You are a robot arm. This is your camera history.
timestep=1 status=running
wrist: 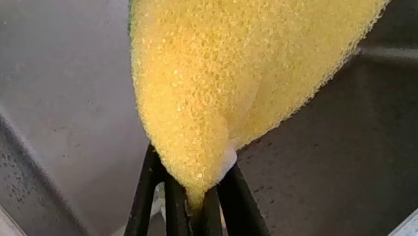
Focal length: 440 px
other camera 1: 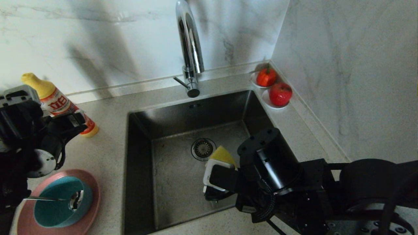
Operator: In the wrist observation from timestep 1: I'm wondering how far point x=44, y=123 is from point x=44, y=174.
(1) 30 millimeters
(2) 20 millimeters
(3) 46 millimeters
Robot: (3) 46 millimeters
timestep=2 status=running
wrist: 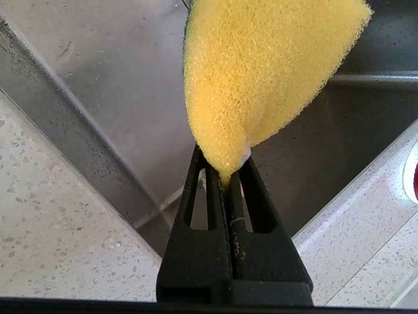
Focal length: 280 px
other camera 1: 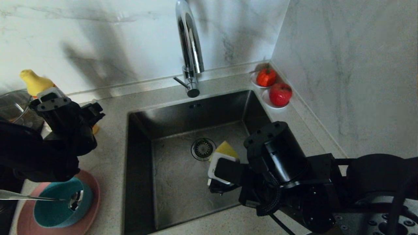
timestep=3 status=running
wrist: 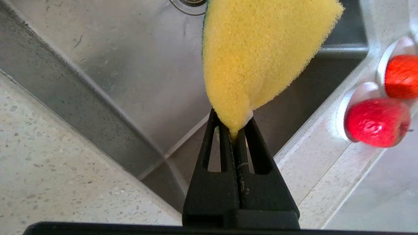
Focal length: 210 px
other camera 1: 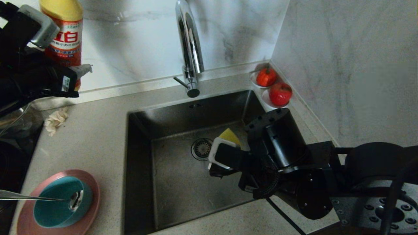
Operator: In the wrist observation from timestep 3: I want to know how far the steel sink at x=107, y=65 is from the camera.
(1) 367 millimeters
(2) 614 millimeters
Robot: (1) 367 millimeters
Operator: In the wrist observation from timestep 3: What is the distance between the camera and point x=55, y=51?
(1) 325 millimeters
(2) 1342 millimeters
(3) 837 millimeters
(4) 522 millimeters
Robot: (1) 325 millimeters
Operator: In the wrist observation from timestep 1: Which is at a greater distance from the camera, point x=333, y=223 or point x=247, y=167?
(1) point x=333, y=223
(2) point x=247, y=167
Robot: (2) point x=247, y=167
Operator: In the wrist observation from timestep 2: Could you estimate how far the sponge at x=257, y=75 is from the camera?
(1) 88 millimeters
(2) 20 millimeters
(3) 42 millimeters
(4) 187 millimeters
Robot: (1) 88 millimeters
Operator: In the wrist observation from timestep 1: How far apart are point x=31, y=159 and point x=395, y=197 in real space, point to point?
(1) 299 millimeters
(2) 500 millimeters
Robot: (1) 299 millimeters
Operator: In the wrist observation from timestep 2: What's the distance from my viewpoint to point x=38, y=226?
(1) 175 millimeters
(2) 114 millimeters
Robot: (1) 175 millimeters
